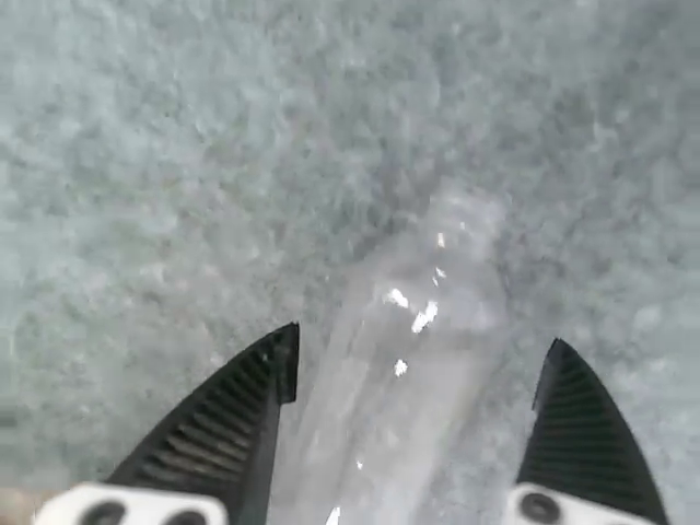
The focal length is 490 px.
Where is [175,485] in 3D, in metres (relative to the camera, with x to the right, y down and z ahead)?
(-0.030, 0.036, 0.080)

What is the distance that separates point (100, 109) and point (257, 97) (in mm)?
42

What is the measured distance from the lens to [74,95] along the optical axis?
13.1 centimetres

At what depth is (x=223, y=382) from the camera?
107mm

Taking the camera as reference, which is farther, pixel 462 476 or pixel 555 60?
pixel 462 476

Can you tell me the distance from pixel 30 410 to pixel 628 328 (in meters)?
0.199

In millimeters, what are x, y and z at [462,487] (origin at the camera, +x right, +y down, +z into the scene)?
(37, 81, 180)

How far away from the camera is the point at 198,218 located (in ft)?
0.467

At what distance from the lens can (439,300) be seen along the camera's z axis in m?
0.153

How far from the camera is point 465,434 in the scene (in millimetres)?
172

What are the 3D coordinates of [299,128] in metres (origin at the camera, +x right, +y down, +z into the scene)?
(-0.016, -0.037, 0.134)

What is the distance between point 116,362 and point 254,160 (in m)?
0.081

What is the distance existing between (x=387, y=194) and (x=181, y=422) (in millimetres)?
80

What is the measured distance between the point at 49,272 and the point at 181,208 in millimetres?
46

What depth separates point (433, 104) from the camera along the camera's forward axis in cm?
13.2

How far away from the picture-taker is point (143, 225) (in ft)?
0.469

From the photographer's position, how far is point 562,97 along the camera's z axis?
0.132 meters

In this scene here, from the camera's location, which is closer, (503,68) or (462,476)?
(503,68)

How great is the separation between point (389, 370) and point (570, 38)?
10.8 cm

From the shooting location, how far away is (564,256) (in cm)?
14.9
